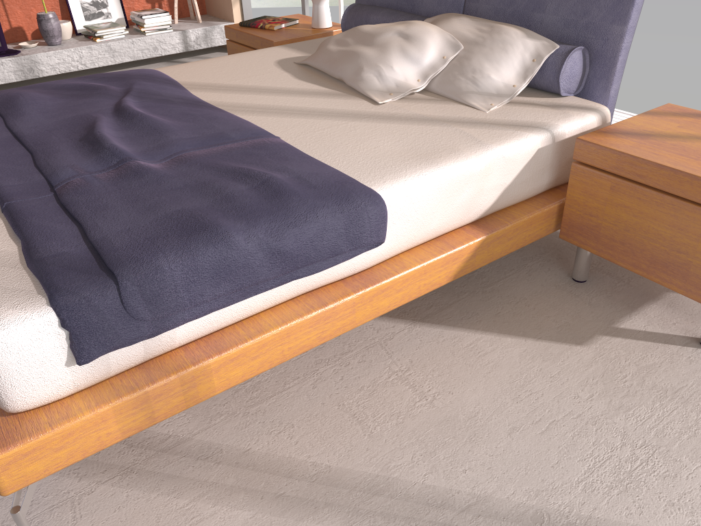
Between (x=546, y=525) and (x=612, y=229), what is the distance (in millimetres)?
1030

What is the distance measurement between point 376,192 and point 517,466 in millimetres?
838

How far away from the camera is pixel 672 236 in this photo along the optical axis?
1.87 metres

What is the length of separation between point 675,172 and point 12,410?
1.86m

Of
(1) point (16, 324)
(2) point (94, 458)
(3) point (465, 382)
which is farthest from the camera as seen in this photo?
(3) point (465, 382)

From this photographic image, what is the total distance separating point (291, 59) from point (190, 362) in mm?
1989

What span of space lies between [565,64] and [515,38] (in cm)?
23

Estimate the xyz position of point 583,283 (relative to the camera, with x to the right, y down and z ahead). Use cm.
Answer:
(88, 8, 229)

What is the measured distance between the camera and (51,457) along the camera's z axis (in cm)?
137

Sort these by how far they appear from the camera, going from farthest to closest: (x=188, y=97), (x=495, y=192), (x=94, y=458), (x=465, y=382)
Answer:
(x=188, y=97)
(x=495, y=192)
(x=465, y=382)
(x=94, y=458)

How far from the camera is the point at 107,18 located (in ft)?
17.4

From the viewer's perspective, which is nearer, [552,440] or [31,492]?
[31,492]

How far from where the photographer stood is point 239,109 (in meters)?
2.38

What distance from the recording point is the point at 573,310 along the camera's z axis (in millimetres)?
2152

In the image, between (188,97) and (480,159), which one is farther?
(188,97)

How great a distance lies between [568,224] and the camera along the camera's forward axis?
7.13 ft

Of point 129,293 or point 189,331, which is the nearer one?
point 129,293

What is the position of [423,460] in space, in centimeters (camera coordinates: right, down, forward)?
(19, 53, 162)

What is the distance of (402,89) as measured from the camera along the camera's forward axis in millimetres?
2445

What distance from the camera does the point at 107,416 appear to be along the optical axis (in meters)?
1.41

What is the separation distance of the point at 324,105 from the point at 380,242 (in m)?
0.87

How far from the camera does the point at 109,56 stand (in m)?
4.98

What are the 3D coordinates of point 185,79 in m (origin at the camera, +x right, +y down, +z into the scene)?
(-0.76, -0.84, 2.78)
